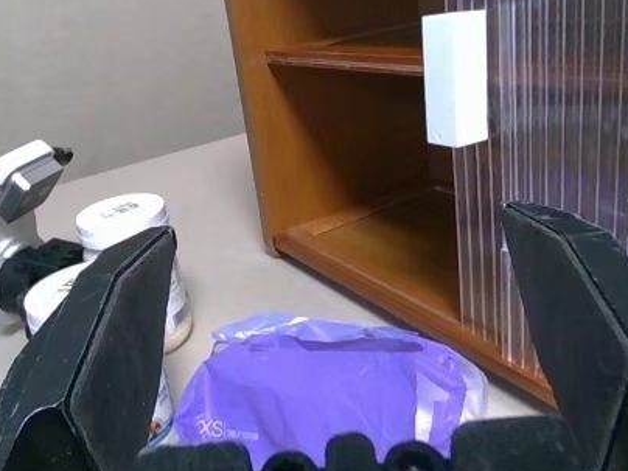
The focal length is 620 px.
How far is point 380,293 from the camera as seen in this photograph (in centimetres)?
38.4

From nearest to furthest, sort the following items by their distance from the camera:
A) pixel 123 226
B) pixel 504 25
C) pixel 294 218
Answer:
pixel 504 25, pixel 123 226, pixel 294 218

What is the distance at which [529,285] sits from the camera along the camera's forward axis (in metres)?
0.102

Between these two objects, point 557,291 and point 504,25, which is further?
point 504,25

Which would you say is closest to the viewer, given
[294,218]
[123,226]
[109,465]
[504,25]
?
[109,465]

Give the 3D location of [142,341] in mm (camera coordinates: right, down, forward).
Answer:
(-26, 16, 90)

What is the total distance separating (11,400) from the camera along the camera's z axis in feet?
0.217

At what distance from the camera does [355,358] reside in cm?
22.9

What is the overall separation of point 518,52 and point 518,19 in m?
0.014

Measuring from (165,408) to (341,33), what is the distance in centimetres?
32.5

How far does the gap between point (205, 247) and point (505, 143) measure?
0.307 m

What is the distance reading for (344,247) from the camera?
0.465 m

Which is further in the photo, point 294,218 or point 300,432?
point 294,218

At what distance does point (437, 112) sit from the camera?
0.289 meters

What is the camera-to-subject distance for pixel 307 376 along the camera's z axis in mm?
231

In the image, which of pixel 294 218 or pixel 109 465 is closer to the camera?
pixel 109 465

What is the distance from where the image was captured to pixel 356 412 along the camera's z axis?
0.706 ft

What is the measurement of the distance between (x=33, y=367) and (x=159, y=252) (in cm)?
3.4

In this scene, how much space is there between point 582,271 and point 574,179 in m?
0.199

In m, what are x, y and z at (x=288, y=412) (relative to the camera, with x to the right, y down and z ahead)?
(-0.010, 0.065, 0.228)

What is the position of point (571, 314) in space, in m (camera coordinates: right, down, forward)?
(0.034, 0.011, 0.086)

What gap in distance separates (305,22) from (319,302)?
215mm

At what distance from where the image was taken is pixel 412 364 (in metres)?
0.216
